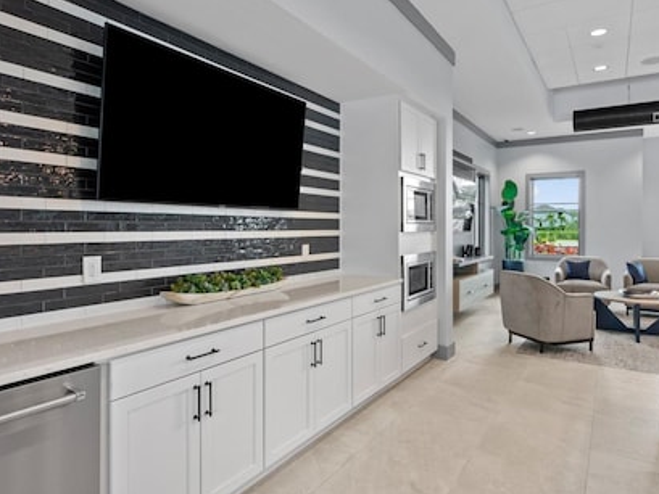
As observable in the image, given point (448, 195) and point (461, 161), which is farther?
point (461, 161)

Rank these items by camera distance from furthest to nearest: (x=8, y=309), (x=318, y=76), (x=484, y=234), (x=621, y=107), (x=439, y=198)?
(x=484, y=234), (x=621, y=107), (x=439, y=198), (x=318, y=76), (x=8, y=309)

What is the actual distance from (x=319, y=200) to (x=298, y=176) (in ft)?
1.60

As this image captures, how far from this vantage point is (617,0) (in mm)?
3397

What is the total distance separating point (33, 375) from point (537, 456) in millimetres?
2502

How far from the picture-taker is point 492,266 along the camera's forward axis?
8.53m

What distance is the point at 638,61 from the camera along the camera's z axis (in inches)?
187

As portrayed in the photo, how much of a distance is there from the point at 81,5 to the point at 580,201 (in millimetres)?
8112

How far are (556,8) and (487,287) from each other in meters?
4.47

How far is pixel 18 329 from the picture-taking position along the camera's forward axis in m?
1.95

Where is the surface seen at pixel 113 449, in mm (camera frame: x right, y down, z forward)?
(-752, 715, 1706)

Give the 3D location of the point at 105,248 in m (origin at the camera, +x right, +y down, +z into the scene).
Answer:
(-1.05, 0.00, 2.25)

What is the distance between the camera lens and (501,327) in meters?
5.62

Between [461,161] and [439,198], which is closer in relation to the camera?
[439,198]

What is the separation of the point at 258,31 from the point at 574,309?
12.6 feet

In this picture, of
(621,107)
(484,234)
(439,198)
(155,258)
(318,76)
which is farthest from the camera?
(484,234)

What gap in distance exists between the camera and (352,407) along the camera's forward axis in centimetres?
305

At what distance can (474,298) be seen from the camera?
6475 millimetres

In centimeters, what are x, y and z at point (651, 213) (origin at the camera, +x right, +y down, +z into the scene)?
(562, -59, 722)

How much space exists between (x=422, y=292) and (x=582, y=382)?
4.99ft

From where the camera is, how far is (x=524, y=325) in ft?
15.0

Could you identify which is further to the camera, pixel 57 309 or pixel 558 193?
pixel 558 193

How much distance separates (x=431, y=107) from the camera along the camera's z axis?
3919 millimetres
